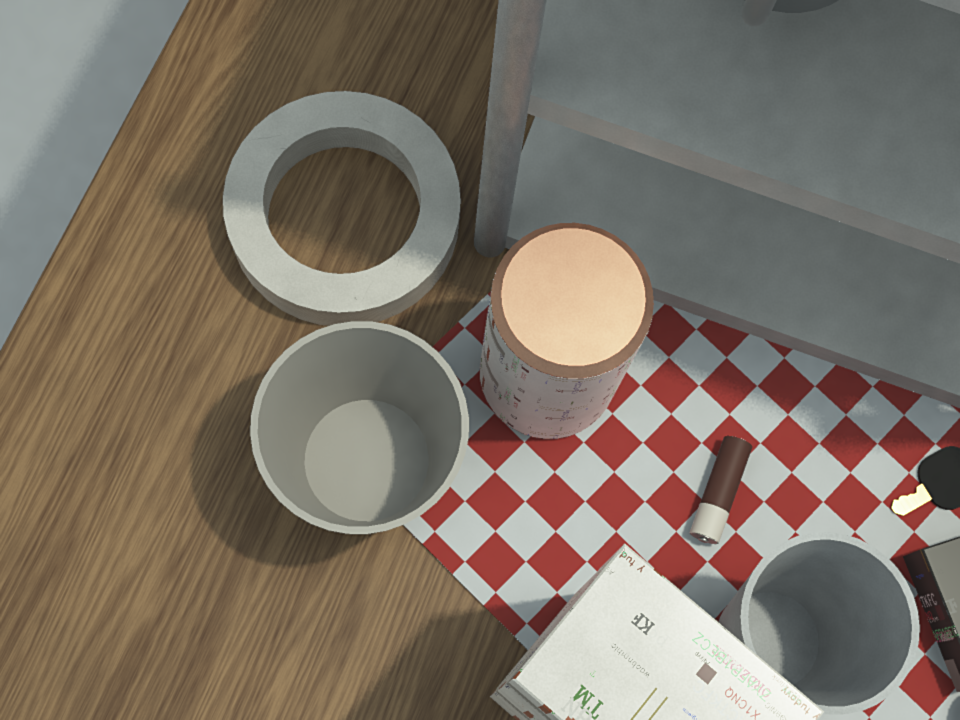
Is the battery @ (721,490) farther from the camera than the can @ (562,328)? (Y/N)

Y

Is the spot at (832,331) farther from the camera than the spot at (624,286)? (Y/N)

Y

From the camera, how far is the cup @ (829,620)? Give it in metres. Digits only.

0.635

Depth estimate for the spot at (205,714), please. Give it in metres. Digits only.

0.636

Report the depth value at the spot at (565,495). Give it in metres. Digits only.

0.667

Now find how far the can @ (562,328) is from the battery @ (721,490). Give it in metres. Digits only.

0.144

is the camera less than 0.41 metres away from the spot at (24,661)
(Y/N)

N

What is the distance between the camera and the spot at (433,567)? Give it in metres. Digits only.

0.657

